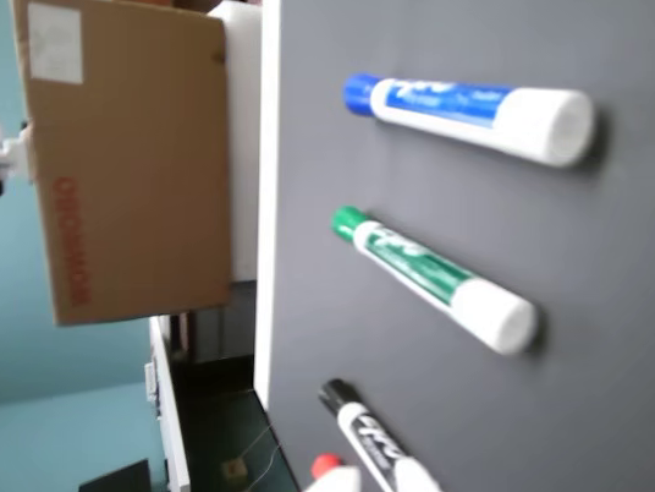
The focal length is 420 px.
What is the true length of the cardboard box, not its size in pixels, in centimeters?

It measures roughly 41.7 cm.

Checking: how far is the cardboard box from my camera right now, in centimeters?

Around 56.0 cm.

What distance is the green marker from the camera at, in centimeters?

Roughly 15.4 cm from the viewpoint.

Give an estimate of the distance between the cardboard box at column 120, row 156 and the green marker at column 429, row 278. Give it in centimeters.

Around 55.1 cm.

